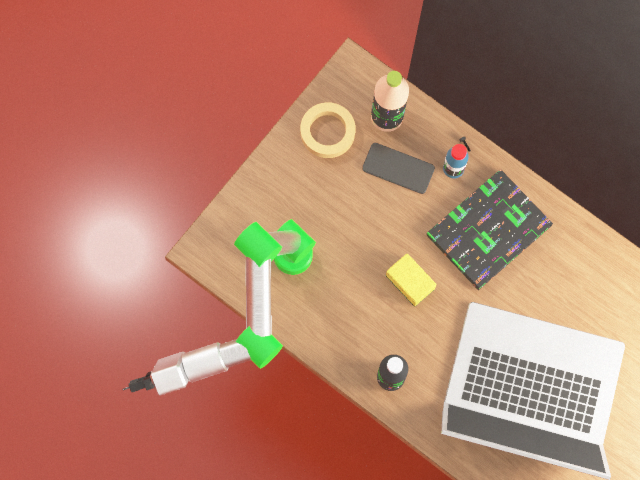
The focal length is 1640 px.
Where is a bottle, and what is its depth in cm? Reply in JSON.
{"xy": [392, 372], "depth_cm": 318.2}
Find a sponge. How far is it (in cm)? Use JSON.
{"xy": [410, 280], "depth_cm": 331.5}
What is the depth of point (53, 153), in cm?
440.4
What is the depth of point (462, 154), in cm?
331.6
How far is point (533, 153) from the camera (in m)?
4.320
